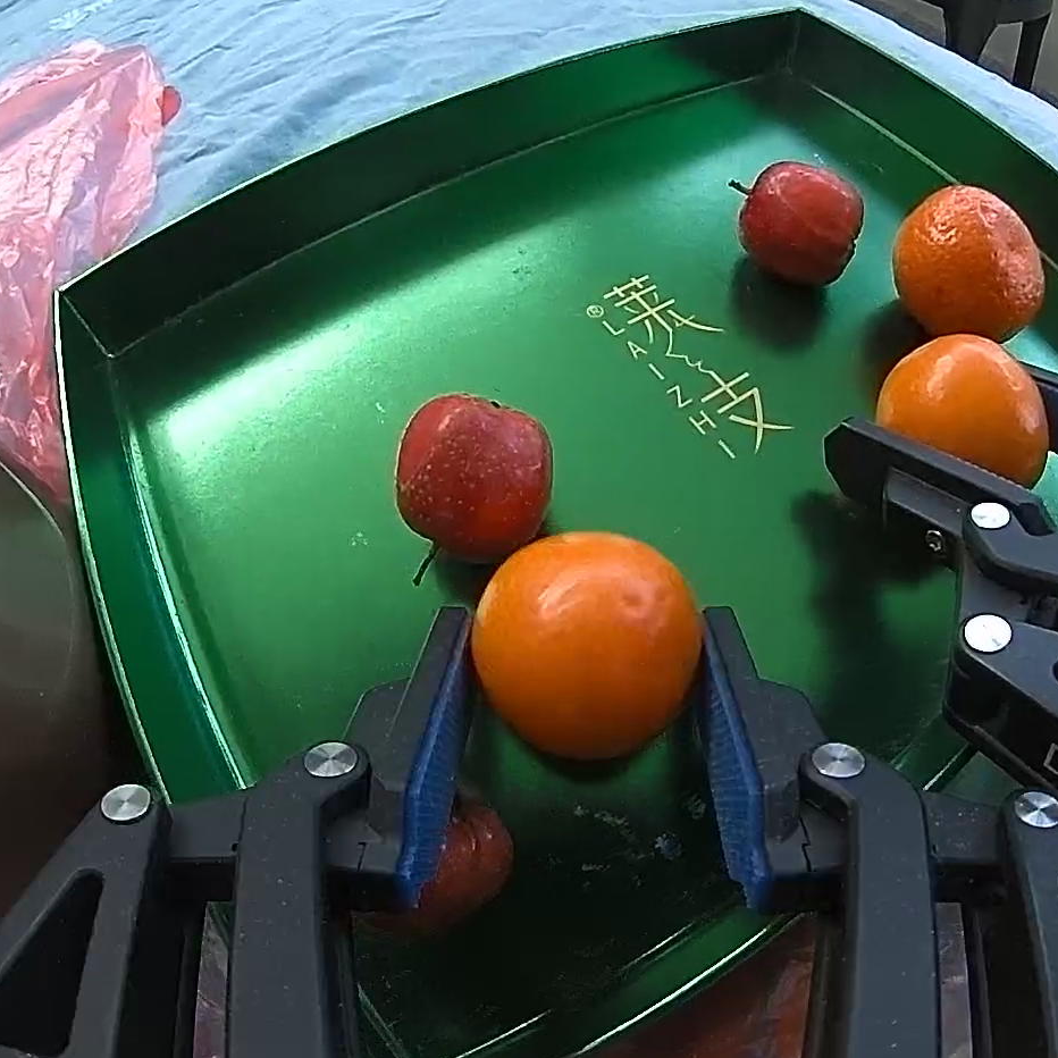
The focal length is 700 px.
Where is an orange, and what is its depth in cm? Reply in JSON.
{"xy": [584, 622], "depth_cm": 9.5}
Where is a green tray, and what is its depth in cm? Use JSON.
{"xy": [249, 361], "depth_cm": 18.1}
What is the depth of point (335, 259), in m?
0.20
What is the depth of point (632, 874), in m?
0.11
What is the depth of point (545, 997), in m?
0.10
